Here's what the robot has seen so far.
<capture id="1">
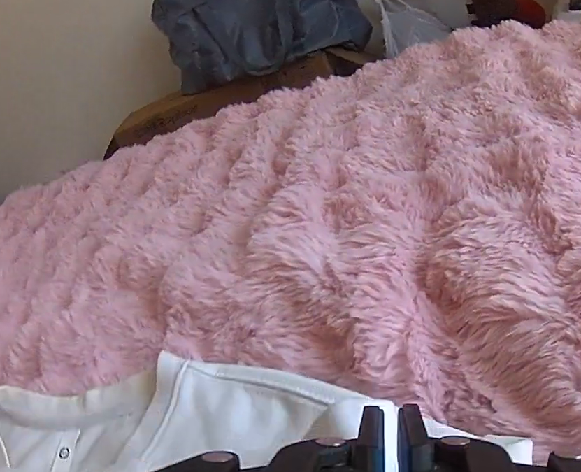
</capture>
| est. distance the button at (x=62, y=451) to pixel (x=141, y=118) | 1330 mm. |
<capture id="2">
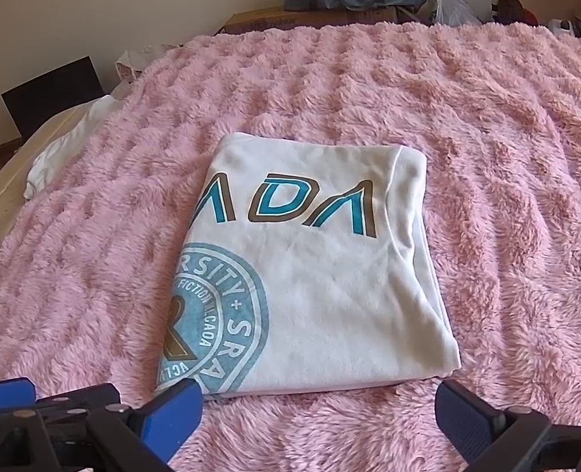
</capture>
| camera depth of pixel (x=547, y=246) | 378 mm. |
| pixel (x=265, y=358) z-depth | 332 mm. |
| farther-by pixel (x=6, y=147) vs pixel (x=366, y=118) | 1742 mm. |
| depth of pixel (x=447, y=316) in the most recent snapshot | 339 mm. |
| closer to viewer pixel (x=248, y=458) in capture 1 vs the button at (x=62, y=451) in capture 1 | Pixel (x=248, y=458) in capture 1. |
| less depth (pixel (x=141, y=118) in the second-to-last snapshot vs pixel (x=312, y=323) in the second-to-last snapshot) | Pixel (x=312, y=323) in the second-to-last snapshot. |
